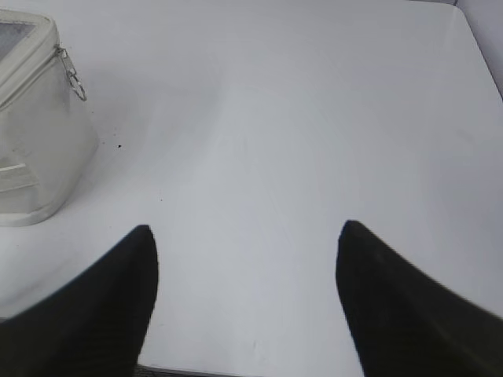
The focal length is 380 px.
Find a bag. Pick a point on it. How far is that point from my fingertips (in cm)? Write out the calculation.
Where the fingertips would meet: pixel (249, 255), depth ≈ 12.1 cm
Bag: pixel (35, 133), depth ≈ 32.5 cm
Forward = object depth − fingertip depth = 32.5 − 12.1 = 20.4 cm
Right of the fingertips ≈ -18.0 cm
Down from the fingertips ≈ -5.9 cm
Straight-line distance = √(forward² + right² + down²) = √(20.4² + (-18.0)² + (-5.9)²) = 27.8 cm
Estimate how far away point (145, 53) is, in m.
0.55
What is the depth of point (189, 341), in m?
0.32
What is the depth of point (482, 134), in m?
0.46
